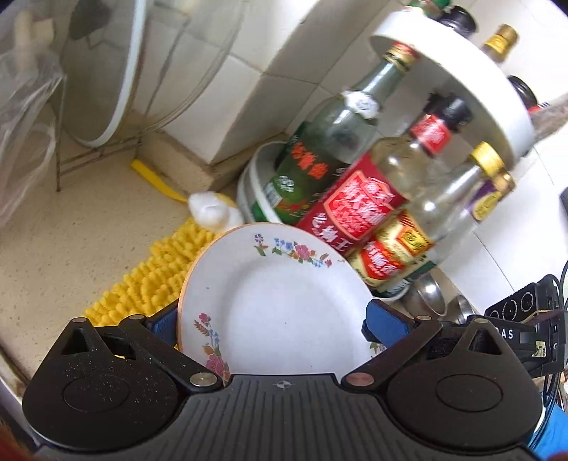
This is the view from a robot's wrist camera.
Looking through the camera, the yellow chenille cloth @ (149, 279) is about 194 mm away.
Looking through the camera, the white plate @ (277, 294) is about 174 mm away.
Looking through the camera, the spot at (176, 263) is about 224 mm away.
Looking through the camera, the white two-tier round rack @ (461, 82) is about 159 mm away.
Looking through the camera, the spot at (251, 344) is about 145 mm away.
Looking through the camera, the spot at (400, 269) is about 272 mm away.
